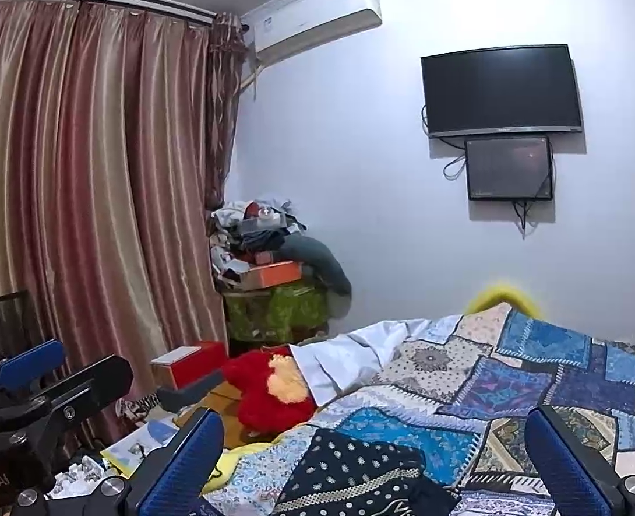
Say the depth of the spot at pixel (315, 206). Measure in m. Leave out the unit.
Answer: 2.14
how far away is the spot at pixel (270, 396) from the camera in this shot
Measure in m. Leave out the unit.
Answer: 0.77
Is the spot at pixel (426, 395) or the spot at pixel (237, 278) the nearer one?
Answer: spot at pixel (426, 395)
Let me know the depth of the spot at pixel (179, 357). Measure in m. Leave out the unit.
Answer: 1.22
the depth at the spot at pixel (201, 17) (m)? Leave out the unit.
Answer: 2.01
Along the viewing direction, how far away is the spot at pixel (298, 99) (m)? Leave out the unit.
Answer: 2.12
